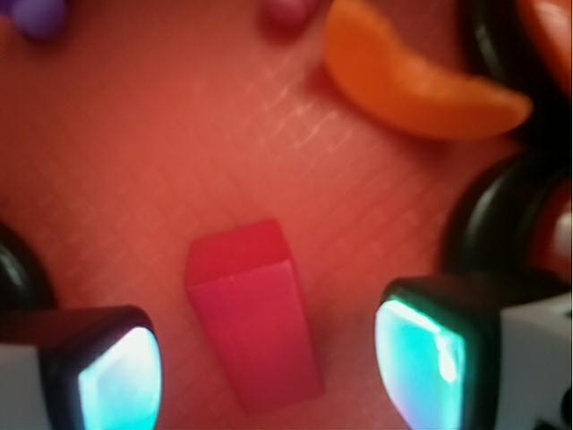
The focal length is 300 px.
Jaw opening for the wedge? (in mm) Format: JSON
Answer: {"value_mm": 28}
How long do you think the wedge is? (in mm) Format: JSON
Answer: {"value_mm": 61}
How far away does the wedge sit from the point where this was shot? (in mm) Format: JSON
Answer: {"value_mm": 81}
